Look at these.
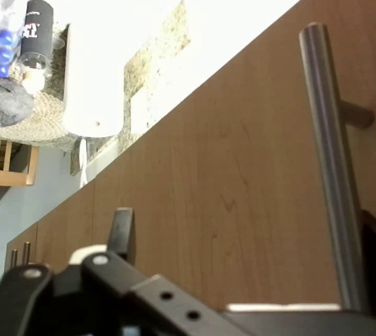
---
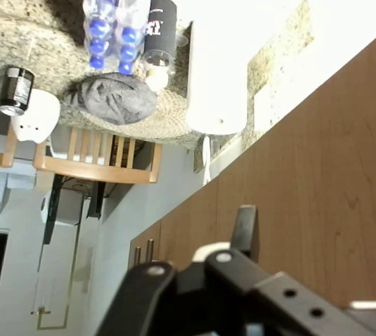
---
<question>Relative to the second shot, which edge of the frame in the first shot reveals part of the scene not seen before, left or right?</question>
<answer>Right.</answer>
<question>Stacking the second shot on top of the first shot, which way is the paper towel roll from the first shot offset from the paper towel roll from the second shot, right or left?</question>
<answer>Left.</answer>
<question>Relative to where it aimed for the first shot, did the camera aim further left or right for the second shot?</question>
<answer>Left.</answer>
